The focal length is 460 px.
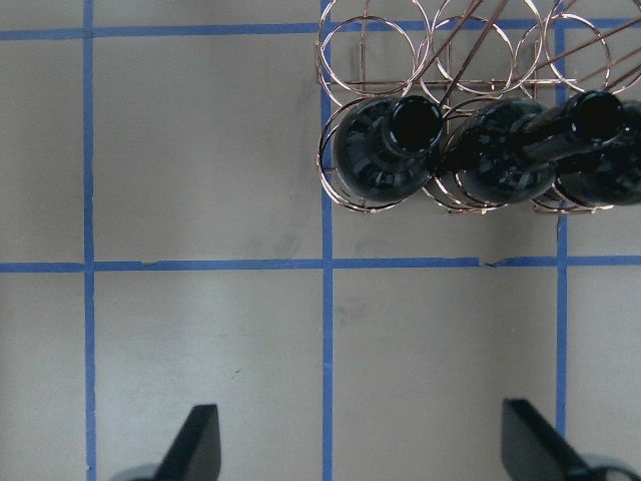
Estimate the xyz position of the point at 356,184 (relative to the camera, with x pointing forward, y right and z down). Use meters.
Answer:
(0.307, 0.020, -0.035)

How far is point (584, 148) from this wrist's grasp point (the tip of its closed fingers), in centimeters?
16.7

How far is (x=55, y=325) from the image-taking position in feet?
1.558

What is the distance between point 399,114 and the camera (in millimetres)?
214

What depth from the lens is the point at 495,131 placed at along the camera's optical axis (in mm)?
298

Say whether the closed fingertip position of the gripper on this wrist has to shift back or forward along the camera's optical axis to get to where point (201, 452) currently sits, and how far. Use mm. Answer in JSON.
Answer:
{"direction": "back", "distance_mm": 35}

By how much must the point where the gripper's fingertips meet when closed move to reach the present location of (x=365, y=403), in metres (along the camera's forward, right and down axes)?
(0.313, 0.028, 0.109)

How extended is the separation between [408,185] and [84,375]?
15.39 inches

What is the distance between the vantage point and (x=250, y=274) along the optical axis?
1.549ft

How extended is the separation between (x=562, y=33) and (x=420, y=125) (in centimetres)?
35.2

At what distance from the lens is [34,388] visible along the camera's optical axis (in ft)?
1.562

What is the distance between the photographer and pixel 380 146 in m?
0.258

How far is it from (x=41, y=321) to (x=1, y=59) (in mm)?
272

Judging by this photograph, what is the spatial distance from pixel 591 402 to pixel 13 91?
2.201ft

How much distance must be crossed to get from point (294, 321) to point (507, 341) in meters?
0.217

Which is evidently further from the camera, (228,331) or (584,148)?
(228,331)

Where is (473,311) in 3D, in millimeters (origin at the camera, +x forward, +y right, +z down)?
(470, 149, 75)

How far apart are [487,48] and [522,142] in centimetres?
24.4

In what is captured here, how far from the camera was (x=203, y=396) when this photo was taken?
1.557 ft

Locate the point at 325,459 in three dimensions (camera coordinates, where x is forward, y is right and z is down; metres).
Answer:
(0.474, -0.002, 0.227)

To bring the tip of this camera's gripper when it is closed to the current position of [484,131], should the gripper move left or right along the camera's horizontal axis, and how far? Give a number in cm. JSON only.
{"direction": "right", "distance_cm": 9.2}

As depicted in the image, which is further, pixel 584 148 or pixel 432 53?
pixel 432 53

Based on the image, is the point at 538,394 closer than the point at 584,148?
No

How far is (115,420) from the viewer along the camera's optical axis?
0.476 m

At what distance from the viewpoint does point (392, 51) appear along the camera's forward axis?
0.466 m
